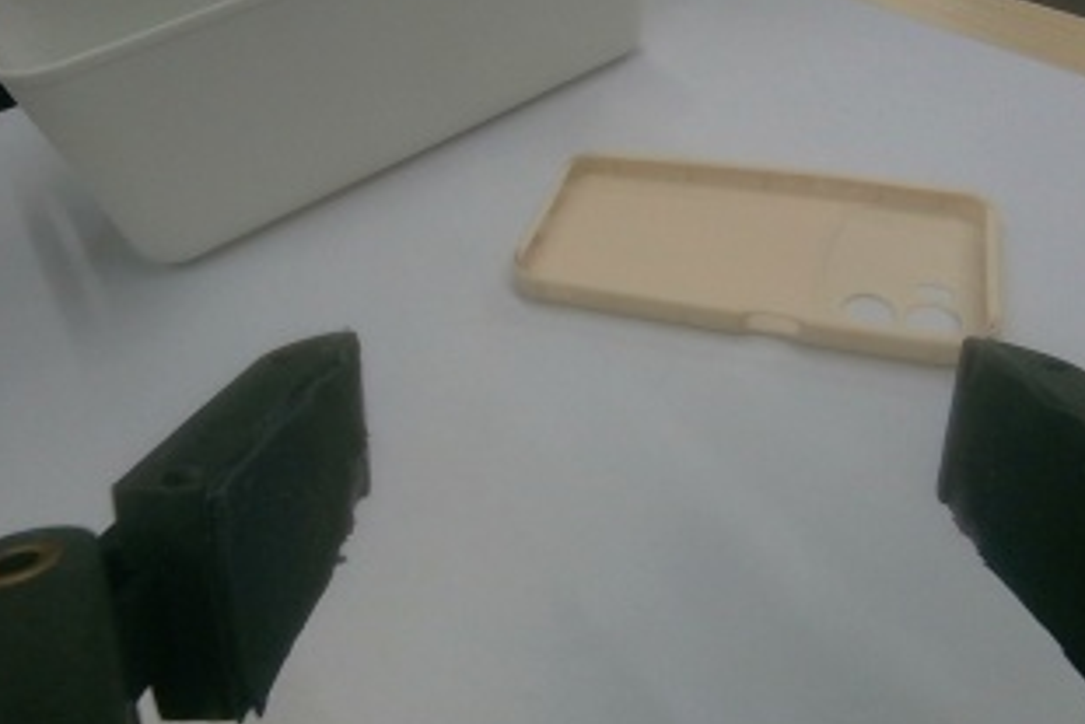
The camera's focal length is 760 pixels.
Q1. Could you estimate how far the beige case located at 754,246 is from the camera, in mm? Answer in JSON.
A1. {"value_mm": 289}

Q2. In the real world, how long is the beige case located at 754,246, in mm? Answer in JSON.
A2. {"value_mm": 170}

